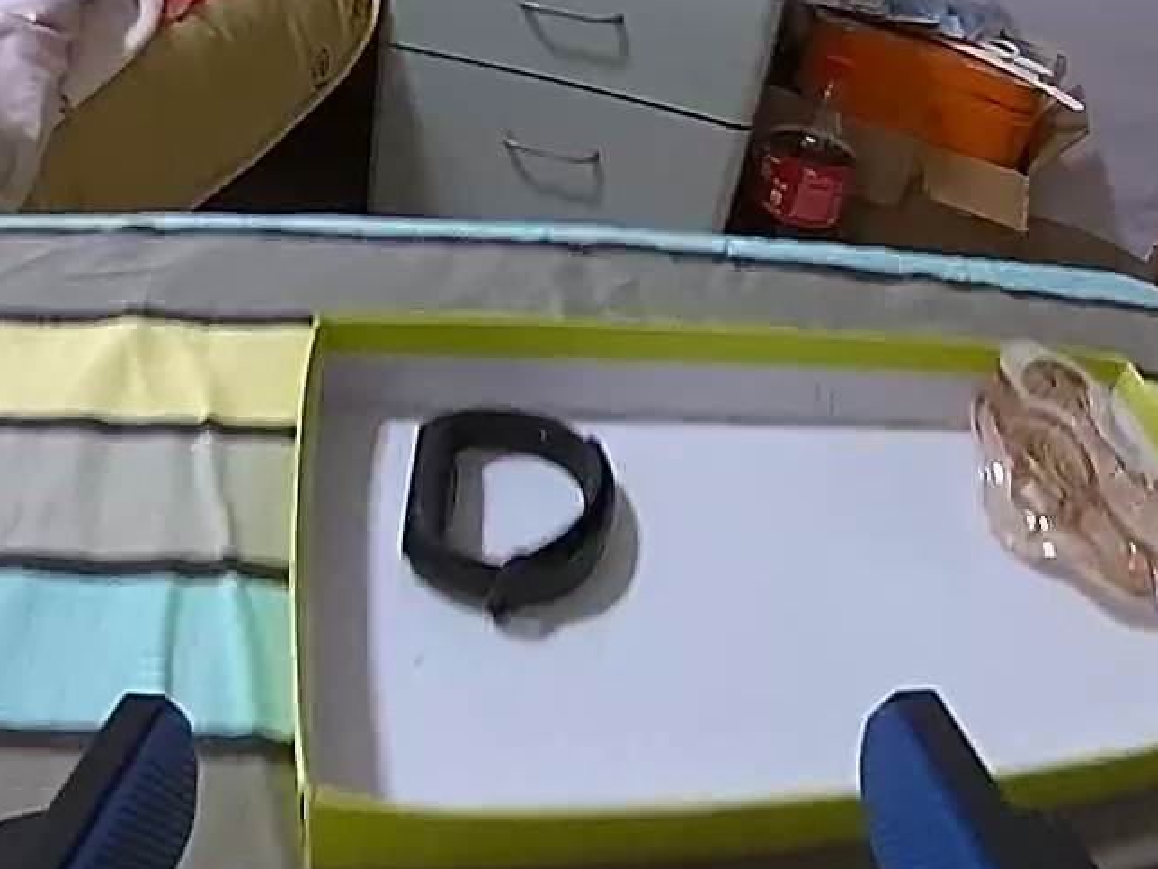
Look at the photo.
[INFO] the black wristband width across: 0.051 m
